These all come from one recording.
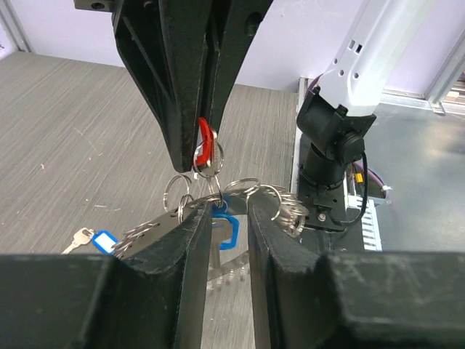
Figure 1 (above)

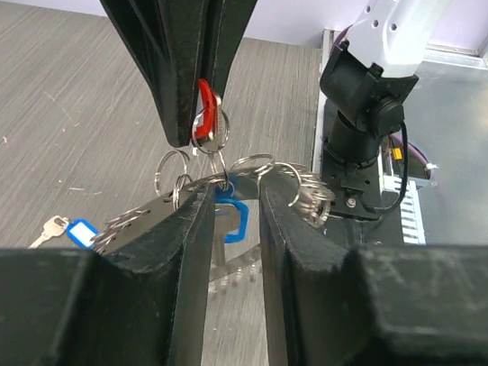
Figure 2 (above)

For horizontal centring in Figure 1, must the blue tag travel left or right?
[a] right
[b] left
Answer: a
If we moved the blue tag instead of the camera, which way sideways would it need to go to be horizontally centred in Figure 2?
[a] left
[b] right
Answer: b
